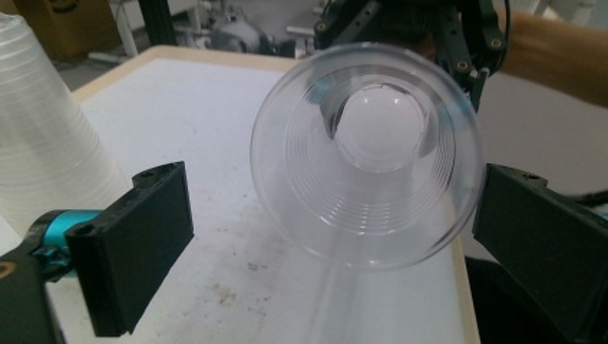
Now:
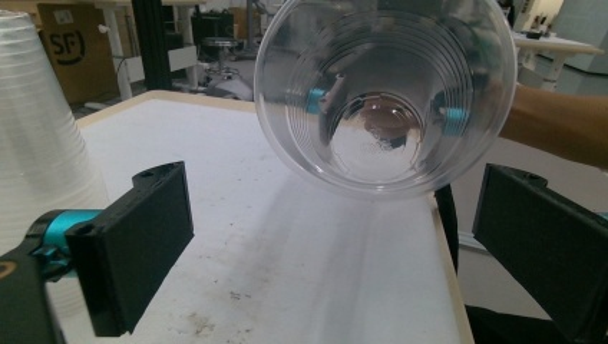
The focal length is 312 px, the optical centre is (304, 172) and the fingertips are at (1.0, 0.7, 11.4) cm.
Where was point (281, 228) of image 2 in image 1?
[293, 200]
